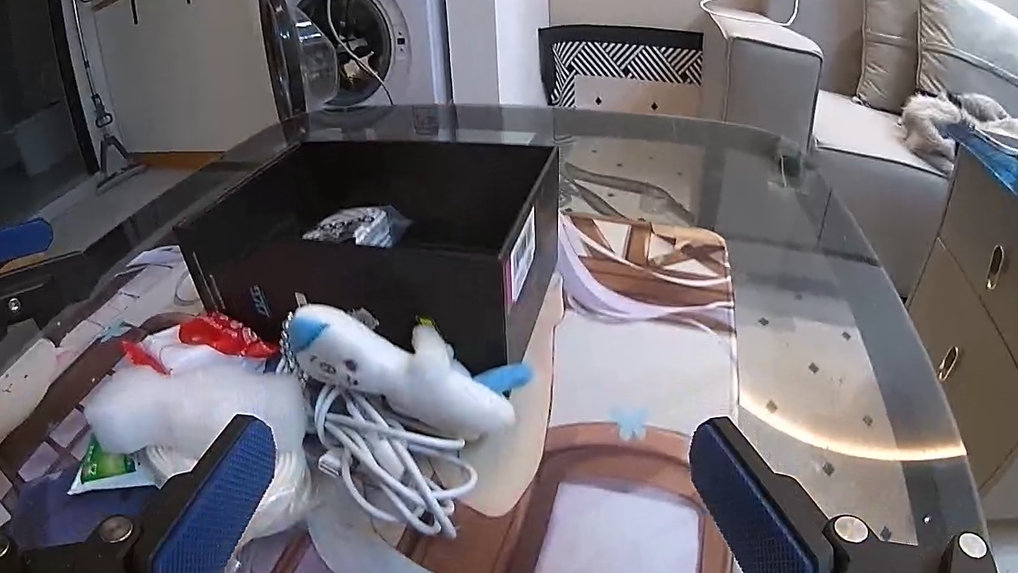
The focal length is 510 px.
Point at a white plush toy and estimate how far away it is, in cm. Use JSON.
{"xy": [333, 345], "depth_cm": 17.0}
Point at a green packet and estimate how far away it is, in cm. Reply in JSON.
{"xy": [99, 467], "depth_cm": 17.5}
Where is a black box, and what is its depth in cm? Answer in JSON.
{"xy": [475, 259], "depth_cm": 18.2}
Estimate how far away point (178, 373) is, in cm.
18.2
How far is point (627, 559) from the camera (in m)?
0.154
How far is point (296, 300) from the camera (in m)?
0.226
